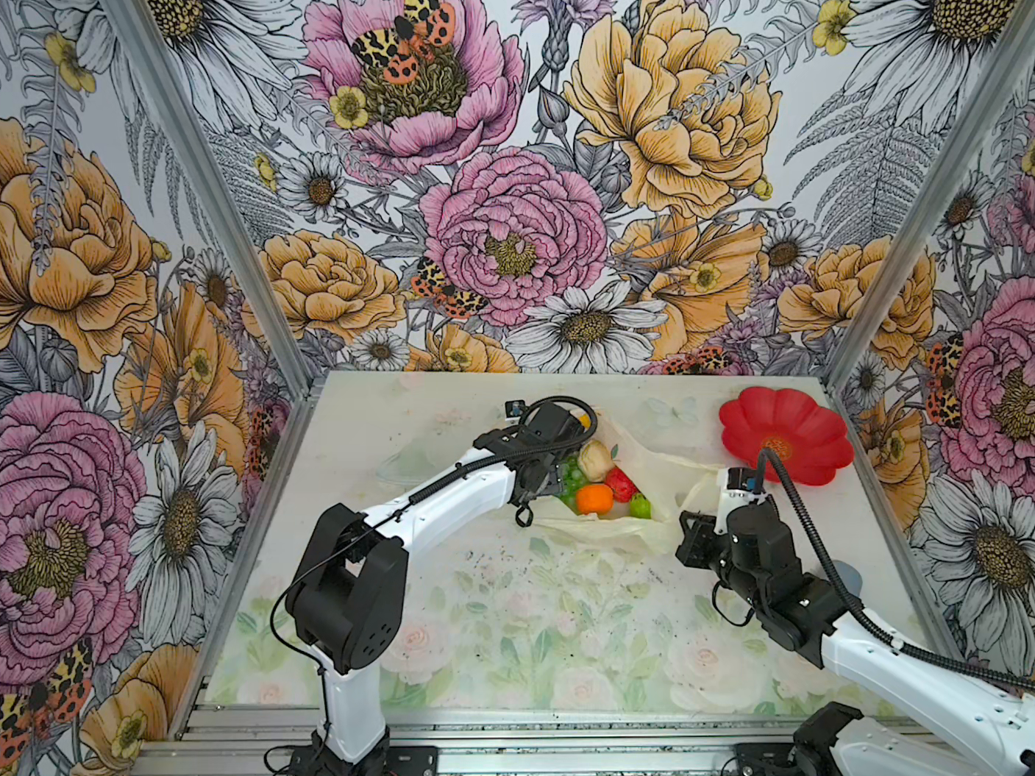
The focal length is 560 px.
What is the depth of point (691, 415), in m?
1.183
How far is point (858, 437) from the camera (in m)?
1.203
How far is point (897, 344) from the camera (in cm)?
106.7
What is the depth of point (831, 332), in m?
1.194
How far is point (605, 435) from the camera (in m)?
0.961
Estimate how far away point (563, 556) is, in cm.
97.3
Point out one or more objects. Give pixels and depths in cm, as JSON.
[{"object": "red flower-shaped plate", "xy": [808, 440], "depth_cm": 113.7}]
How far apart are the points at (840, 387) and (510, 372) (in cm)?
74.8
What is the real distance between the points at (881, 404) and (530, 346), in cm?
72.6
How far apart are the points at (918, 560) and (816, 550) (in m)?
0.635
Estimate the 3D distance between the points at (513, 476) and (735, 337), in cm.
75.7
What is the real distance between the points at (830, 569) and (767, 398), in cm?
67.7
